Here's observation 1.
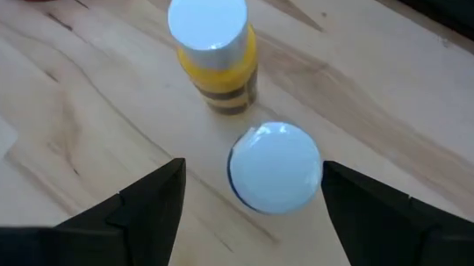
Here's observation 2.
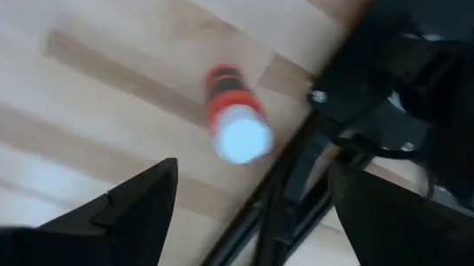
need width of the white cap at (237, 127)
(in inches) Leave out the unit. 1.1
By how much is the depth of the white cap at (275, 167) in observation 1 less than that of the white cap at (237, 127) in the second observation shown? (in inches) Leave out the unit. 2.6
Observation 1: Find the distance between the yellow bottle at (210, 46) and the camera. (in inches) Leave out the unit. 3.6
